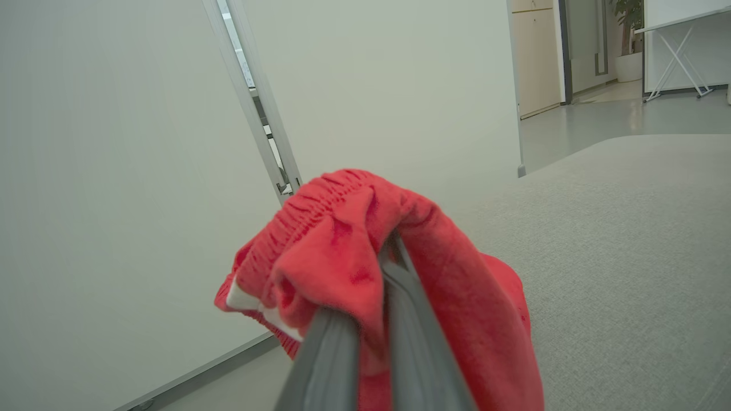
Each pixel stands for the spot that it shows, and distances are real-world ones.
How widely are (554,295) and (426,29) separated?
0.90 metres

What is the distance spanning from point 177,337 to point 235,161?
1.688ft

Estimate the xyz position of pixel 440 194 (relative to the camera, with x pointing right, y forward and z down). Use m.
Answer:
(0.283, 1.052, -0.043)

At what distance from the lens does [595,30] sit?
3.41 meters

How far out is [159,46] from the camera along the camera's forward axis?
62.8 cm

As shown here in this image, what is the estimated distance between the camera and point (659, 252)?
0.35m

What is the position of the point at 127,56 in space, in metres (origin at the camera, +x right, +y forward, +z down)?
(-0.539, 0.606, -0.339)

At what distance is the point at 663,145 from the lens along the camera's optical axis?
0.65 m

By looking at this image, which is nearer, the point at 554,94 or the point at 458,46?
the point at 458,46

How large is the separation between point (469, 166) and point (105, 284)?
3.897 ft

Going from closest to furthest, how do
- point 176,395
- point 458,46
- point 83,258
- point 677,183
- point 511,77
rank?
point 677,183
point 83,258
point 176,395
point 458,46
point 511,77

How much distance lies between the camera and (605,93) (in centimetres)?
344.2

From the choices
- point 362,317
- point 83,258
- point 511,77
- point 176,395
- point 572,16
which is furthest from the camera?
point 572,16

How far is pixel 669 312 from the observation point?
27.6 centimetres

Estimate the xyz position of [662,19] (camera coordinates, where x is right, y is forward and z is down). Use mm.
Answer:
(2832, 2446, -1787)

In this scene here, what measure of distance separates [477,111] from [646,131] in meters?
1.82

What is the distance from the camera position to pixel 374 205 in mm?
93

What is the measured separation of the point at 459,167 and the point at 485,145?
6.12 inches

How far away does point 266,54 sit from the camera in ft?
2.38

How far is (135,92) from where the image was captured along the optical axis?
2.052ft

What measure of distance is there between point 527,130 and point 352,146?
2.63 m

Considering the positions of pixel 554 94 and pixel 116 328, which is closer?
pixel 116 328

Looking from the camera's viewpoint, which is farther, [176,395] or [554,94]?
[554,94]
